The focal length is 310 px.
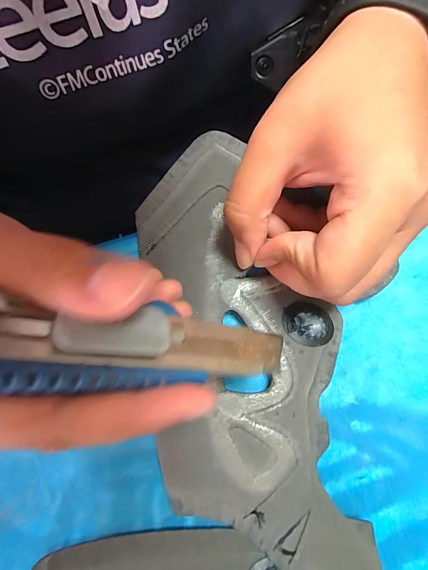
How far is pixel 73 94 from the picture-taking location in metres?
0.180

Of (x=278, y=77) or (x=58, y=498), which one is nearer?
(x=58, y=498)

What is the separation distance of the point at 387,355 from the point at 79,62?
0.221 meters

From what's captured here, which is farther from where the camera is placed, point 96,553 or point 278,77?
point 278,77

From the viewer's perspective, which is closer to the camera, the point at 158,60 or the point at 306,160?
the point at 306,160

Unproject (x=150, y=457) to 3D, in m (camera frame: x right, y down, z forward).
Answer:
(-0.029, 0.079, 0.143)

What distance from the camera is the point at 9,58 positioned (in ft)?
0.519

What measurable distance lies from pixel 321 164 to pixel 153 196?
0.085 meters

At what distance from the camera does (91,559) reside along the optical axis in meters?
0.129

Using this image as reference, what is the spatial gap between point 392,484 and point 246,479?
70mm

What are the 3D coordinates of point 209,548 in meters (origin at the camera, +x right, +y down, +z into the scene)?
(-0.002, 0.113, 0.134)

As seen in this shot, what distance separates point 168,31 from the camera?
6.40 inches

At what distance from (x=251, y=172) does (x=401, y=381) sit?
0.119 metres

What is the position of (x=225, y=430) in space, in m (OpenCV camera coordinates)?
(0.005, 0.065, 0.139)

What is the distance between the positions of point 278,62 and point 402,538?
0.258 m

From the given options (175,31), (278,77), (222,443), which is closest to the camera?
(222,443)

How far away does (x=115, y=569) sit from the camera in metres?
0.129

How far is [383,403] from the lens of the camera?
0.488 feet

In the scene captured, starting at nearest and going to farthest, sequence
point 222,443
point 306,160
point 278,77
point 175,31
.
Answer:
point 306,160 < point 222,443 < point 175,31 < point 278,77

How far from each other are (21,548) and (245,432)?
111 millimetres

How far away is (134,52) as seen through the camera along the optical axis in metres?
0.172

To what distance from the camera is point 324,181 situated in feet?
0.374

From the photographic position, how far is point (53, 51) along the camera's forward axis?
0.164 m
